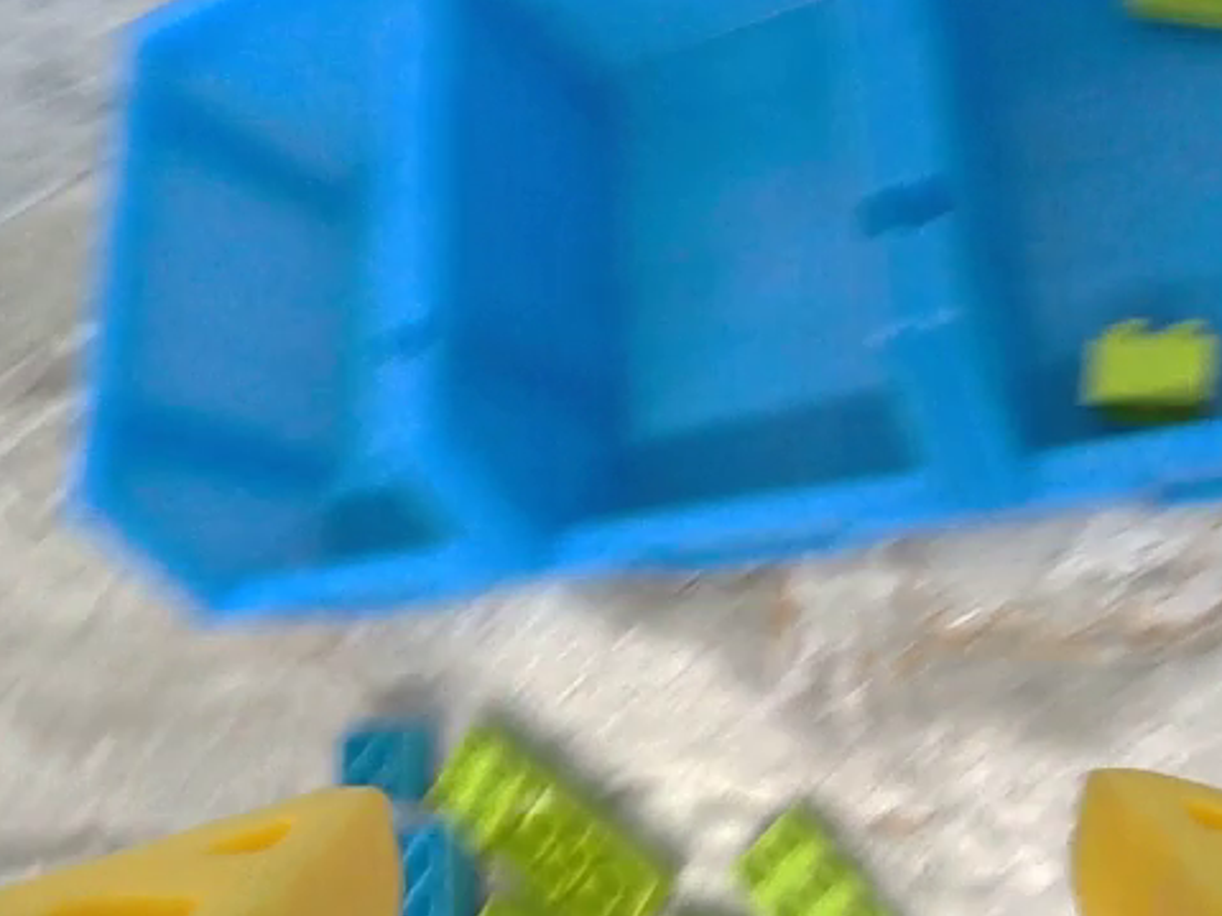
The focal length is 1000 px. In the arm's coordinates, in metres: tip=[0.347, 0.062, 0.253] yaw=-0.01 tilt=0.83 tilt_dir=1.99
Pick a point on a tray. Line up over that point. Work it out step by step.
Tray: at (748, 519)
Going straight down, the gripper lands at: (1063, 766)
Error right in the image ≈ -0.076 m
Error up in the image ≈ 0.074 m
Image right, in the arm's axes = (cos(yaw), sin(yaw)) = (cos(-0.01), sin(-0.01)) = (1.000, -0.010)
Image up, in the arm's axes = (-sin(yaw), cos(yaw)) = (0.010, 1.000)
Move = error right × image right + error up × image up = -0.076 × (1.000, -0.010) + 0.074 × (0.010, 1.000) = (-0.075, 0.075) m
Goal = tip + move = (0.347, 0.062) + (-0.075, 0.075) = (0.272, 0.137) m
Distance to move = √((-0.075)² + 0.075²) = 0.106 m
Lined up already (within 0.02 m)? 0.106 ≥ 0.02, so no
